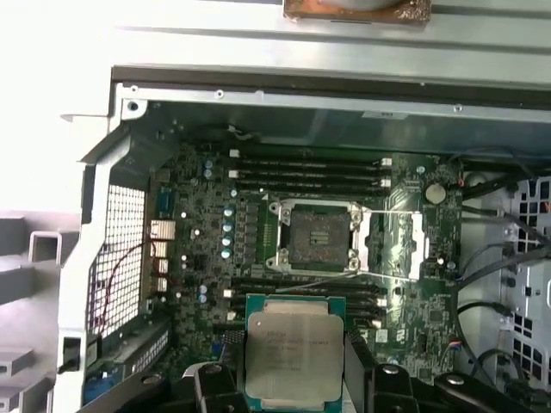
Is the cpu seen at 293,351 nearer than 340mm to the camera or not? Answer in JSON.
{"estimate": true}

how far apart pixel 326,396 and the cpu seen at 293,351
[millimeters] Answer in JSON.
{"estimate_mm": 24}

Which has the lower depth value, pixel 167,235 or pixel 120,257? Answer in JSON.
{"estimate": "pixel 120,257"}

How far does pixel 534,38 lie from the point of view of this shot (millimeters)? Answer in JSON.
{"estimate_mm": 367}

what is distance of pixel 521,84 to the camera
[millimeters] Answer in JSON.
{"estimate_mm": 367}

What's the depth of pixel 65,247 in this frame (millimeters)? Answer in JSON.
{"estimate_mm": 325}

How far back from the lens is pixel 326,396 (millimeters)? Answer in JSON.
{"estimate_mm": 149}

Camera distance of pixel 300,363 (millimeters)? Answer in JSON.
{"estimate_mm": 149}

